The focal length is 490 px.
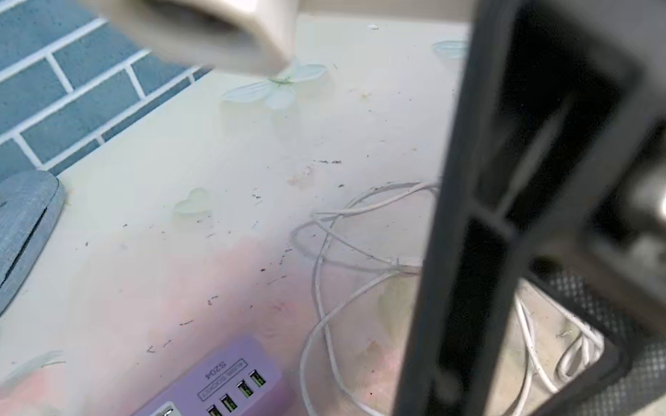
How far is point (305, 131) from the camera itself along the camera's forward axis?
1.656 ft

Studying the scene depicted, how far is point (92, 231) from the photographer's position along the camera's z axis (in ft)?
1.49

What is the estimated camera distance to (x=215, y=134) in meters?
0.52

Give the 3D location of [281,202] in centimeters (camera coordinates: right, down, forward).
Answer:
(-4.2, 0.0, 44.1)

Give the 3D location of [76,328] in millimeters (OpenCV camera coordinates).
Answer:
(-189, 88, 383)

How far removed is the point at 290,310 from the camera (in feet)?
1.18

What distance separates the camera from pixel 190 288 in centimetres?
39.1

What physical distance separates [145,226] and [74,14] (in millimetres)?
203

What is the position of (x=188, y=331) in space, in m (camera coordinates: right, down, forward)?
(-0.104, 0.088, 0.364)

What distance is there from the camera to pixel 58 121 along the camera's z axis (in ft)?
1.74

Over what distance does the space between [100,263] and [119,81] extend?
0.698 feet

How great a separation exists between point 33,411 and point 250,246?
181 mm

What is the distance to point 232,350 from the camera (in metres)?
0.31

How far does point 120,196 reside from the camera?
1.578 feet

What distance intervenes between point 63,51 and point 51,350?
0.27 meters

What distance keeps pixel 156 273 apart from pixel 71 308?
0.215 feet

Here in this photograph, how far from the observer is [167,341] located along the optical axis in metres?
0.36

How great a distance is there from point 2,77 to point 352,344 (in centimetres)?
38.5
